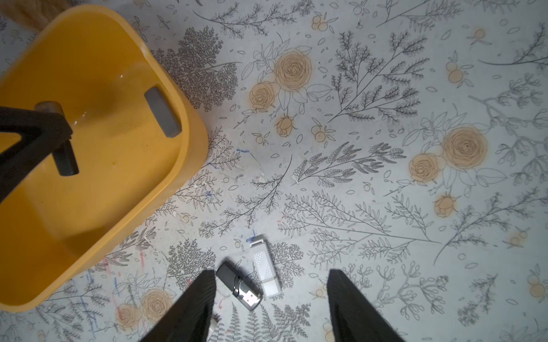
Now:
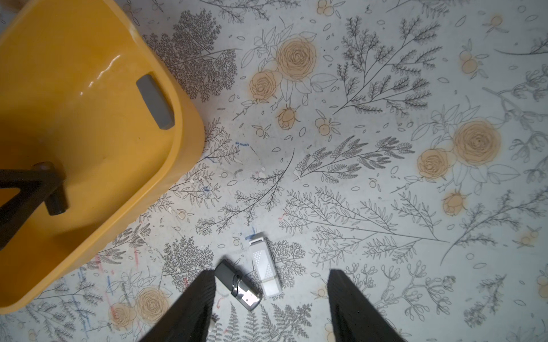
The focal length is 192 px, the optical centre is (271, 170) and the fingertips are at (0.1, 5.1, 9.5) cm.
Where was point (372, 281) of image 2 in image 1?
[367, 281]
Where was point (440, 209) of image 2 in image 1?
[432, 211]
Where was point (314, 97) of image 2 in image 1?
[310, 106]
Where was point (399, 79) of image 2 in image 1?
[390, 88]
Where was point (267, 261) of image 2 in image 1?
[267, 262]
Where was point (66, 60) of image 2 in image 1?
[79, 75]
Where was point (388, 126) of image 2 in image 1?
[380, 132]
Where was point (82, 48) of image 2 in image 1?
[95, 63]
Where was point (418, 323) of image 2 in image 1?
[413, 322]
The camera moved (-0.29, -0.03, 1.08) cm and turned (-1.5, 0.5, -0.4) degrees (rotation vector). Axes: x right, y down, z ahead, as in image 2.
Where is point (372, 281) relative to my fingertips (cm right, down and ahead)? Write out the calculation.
Match in image 1: (367, 281)
Lens distortion: small
Corrected for the turn = (367, 281) rotated by (1.5, -0.5, 0.4) degrees = (363, 275)
Disparity in x = 363 - 372 = -9 px, too small to triangulate
Depth by eye ≈ 18.8 cm
Right of the camera ≈ 9.9 cm
Down from the camera ≈ 10.1 cm
From the fingertips = (right, down, depth) - fingertips = (9.9, 10.1, 18.8) - (0.1, 5.1, 9.5) = (9.8, 5.0, 9.3) cm
Between the fingers? no
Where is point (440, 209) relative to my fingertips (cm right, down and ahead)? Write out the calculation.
Match in image 1: (432, 211)
Lens distortion: small
Corrected for the turn = (432, 211) rotated by (1.5, -0.5, 0.4) degrees = (428, 207)
Disparity in x = 428 - 440 = -12 px
Pixels from centre = 428 - 271 = 157 px
Depth = (focal length × move right - pixels from centre × move ahead) / disparity = (192 × (-0.29) - 157 × 1.08) / (-12) = (-55.68 - 169.56) / (-12) = -225.24 / (-12) = 18.8 cm
Right of the camera ≈ 16.6 cm
Down from the camera ≈ 3.6 cm
From the fingertips = (right, down, depth) - fingertips = (16.6, 3.6, 18.8) - (0.1, 5.1, 9.5) = (16.5, -1.5, 9.3) cm
Between the fingers? no
